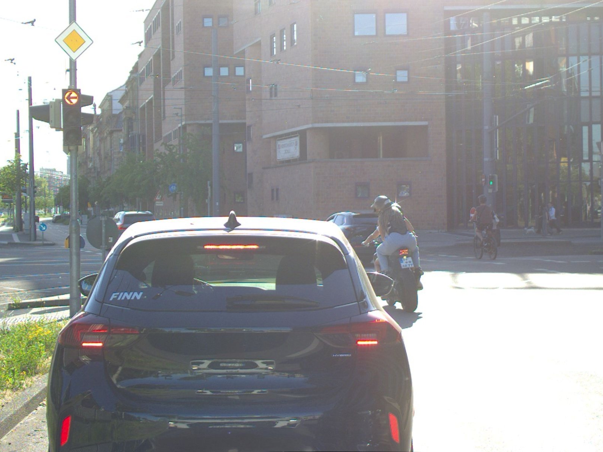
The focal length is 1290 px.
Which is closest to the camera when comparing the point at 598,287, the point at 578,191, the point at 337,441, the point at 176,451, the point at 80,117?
the point at 176,451

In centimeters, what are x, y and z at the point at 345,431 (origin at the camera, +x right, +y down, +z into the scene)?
(19, 90, 567)

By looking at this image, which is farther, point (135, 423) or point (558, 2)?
point (558, 2)

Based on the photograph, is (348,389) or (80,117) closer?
(348,389)

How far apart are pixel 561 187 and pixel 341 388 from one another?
68.6 metres

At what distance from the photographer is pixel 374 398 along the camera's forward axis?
5703mm

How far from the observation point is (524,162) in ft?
240

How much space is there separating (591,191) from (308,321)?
224 ft

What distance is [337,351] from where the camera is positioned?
5.66 m

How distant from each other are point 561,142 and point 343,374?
6830 centimetres

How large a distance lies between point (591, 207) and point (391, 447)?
68140mm

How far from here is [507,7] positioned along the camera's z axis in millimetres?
74508

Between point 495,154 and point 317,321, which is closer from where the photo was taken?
point 317,321

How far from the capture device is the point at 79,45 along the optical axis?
60.2 feet

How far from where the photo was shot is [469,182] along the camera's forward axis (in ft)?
246

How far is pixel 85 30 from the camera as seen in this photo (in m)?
18.4

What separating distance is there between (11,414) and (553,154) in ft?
239

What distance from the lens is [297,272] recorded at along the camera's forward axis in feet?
19.5

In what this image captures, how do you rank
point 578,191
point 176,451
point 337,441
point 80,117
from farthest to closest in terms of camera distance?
point 578,191 > point 80,117 > point 337,441 > point 176,451

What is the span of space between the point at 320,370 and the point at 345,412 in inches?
12.0

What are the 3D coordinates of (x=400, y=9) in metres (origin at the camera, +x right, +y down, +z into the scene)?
(5.74, -12.46, 74.69)

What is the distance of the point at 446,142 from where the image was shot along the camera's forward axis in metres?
74.7

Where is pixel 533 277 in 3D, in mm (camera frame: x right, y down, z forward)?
(5029, 1113, 27975)
